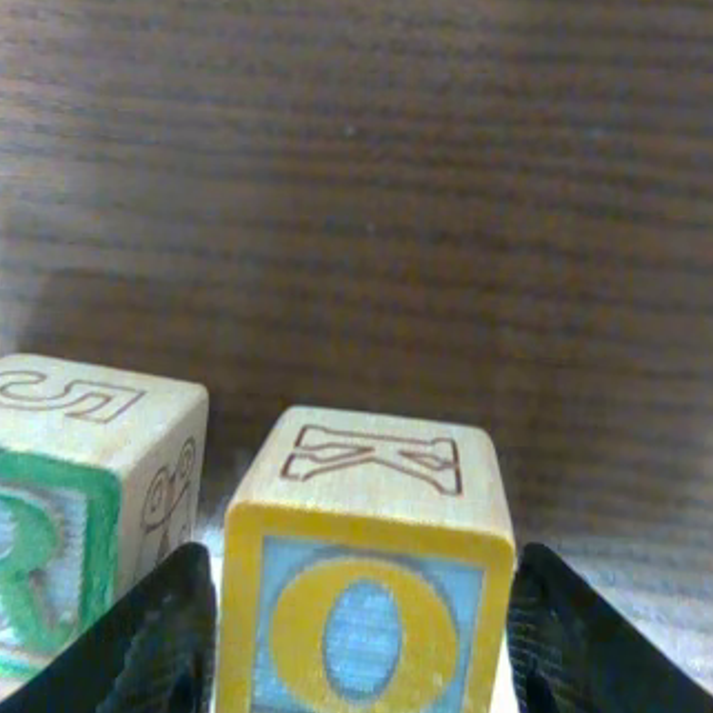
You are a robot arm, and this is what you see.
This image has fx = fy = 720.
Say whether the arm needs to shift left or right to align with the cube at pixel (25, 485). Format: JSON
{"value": "left"}

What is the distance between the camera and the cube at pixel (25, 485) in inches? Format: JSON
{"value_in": 2.9}

